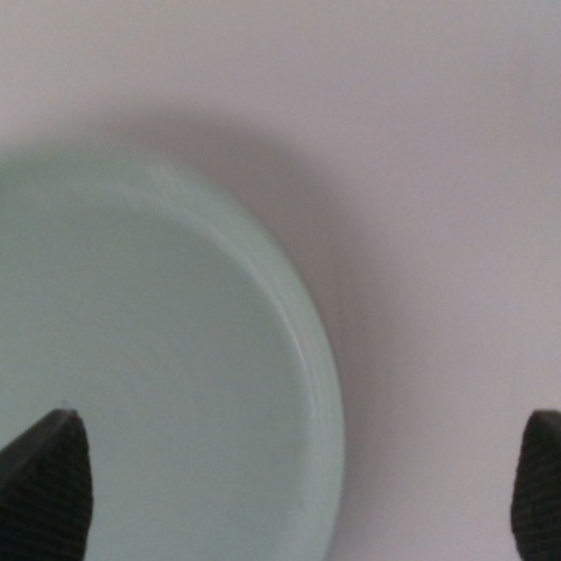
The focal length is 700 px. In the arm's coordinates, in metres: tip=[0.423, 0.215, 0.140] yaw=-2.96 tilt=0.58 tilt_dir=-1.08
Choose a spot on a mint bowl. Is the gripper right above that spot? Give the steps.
Mint bowl: at (77, 359)
Where the gripper would land: (352, 442)
Gap right in the image ~ -0.099 m
Gap up in the image ~ 0.028 m
Image right, in the arm's axes = (cos(yaw), sin(yaw)) = (cos(-2.96), sin(-2.96)) = (-0.984, -0.181)
Image up, in the arm's axes = (-sin(yaw), cos(yaw)) = (0.181, -0.984)
Move = gap right * image right + gap up * image up = -0.099 * (-0.984, -0.181) + 0.028 * (0.181, -0.984) = (0.102, -0.010) m
Target = tip + move = (0.423, 0.215) + (0.102, -0.010) = (0.525, 0.205) m
Distance to move = sqrt(0.102**2 + (-0.010)**2) = 0.102 m
Lined up (within 0.02 m)? 0.102 >= 0.02, so no
